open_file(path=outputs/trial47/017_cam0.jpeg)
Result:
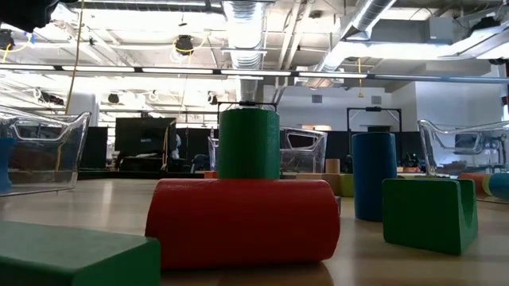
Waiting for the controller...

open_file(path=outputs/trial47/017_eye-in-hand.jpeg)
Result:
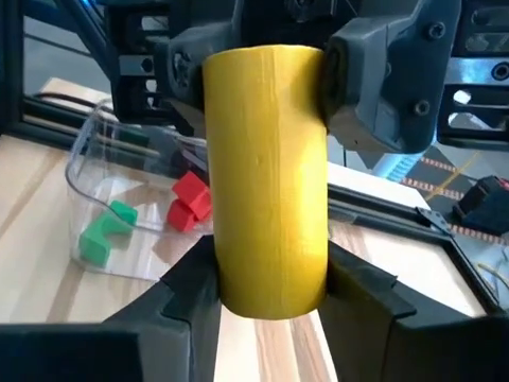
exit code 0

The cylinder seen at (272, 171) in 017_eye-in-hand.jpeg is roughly 2.8cm across.
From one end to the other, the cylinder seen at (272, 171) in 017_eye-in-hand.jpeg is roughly 6.1cm.
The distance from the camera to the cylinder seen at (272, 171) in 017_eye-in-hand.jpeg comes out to 7.5cm.
